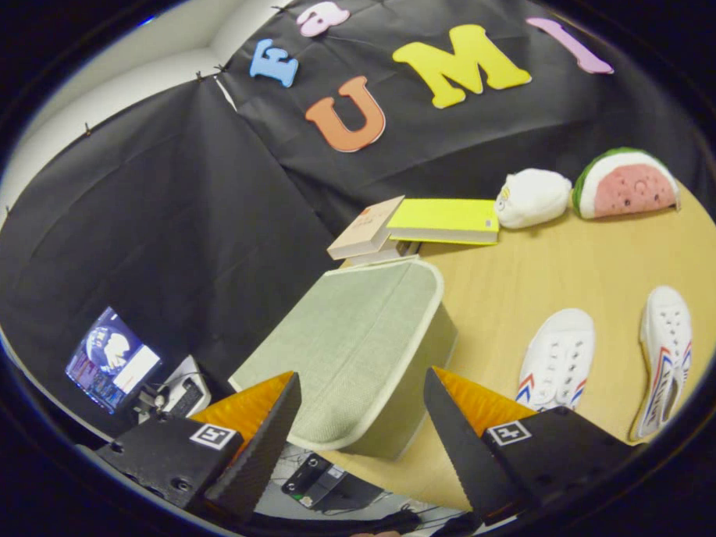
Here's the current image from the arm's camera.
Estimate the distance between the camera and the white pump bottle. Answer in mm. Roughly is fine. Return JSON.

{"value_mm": null}

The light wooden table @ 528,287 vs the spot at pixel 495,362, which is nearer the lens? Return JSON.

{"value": "spot at pixel 495,362"}

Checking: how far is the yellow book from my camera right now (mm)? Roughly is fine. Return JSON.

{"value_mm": 539}

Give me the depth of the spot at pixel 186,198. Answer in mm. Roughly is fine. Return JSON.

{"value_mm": 827}

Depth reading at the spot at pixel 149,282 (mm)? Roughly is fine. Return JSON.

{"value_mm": 745}

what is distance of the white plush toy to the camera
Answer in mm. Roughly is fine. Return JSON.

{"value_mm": 408}

